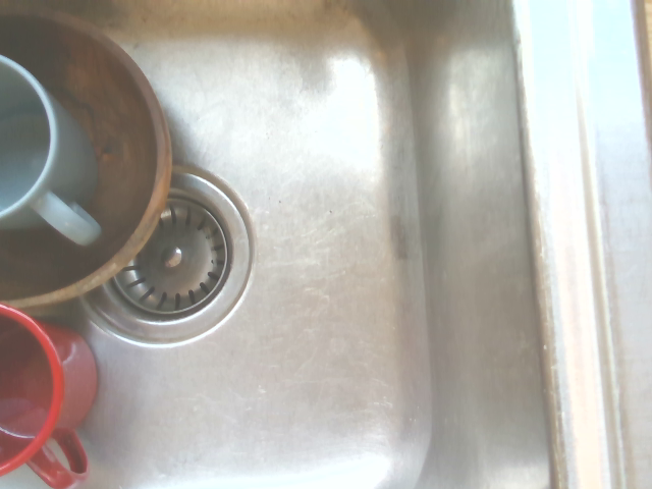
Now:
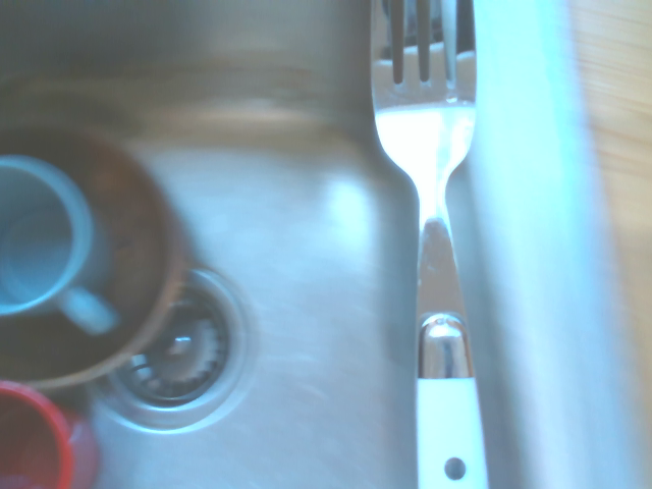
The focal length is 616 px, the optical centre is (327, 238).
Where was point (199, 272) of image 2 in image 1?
[193, 176]
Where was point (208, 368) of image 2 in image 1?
[206, 279]
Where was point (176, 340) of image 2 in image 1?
[174, 252]
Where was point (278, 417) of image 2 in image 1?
[286, 324]
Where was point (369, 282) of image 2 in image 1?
[377, 179]
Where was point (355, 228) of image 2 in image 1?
[360, 120]
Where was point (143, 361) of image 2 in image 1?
[140, 271]
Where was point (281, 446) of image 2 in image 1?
[290, 354]
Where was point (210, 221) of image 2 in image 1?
[201, 119]
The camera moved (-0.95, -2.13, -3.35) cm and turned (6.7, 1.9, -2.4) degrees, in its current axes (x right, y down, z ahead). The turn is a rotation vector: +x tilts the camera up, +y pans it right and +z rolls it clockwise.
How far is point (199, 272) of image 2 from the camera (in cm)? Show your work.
Same point in image 1: (193, 176)
Lens distortion: small
Without the rotation = (193, 176) rotated by (-6.7, -1.9, 2.4) degrees = (173, 242)
Parallax in y = 242 - 272 = -30 px
Pixels from centre = 242 - 238 = 4 px
Depth = (focal length · move down - pixels from centre · move ahead) / parallax = (616 · (-2.13) - 4 · (-3.35)) / (-30) = (-1312.08 - (-13.4)) / (-30) = -1298.68 / (-30) = 43.3 cm
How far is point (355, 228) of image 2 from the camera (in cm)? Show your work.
Same point in image 1: (360, 120)
Lens distortion: small
Without the rotation = (360, 120) rotated by (-6.7, -1.9, 2.4) degrees = (343, 194)
Parallax in y = 194 - 228 = -34 px
Pixels from centre = 194 - 238 = -44 px
Depth = (focal length · move down - pixels from centre · move ahead) / parallax = (616 · (-2.13) - (-44) · (-3.35)) / (-34) = (-1312.08 - 147.4) / (-34) = -1459.48 / (-34) = 42.9 cm
